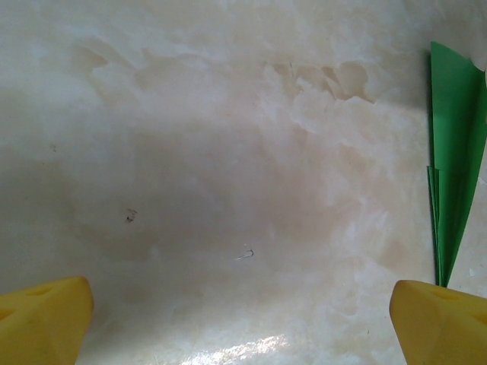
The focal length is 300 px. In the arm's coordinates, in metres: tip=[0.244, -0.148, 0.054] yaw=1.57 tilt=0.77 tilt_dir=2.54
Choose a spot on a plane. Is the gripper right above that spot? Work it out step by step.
Plane: pixel (455, 152)
Spot straight below the gripper: (193, 276)
Offset right in the picture ≈ 0.204 m
Offset up in the picture ≈ 0.080 m
Picture right, in the arm's axes = (cos(yaw), sin(yaw)) = (cos(1.57), sin(1.57)) = (0.001, 1.000)
Picture up, in the arm's axes = (-sin(yaw), cos(yaw)) = (-1.000, 0.001)
Move = offset right * picture right + offset up * picture up = 0.204 * (0.001, 1.000) + 0.080 * (-1.000, 0.001) = (-0.080, 0.204) m
Target = tip + move = (0.244, -0.148) + (-0.080, 0.204) = (0.164, 0.056) m
Distance to move = sqrt((-0.080)^2 + 0.204^2) = 0.219 m
Lined up (within 0.02 m)? 0.219 >= 0.02, so no
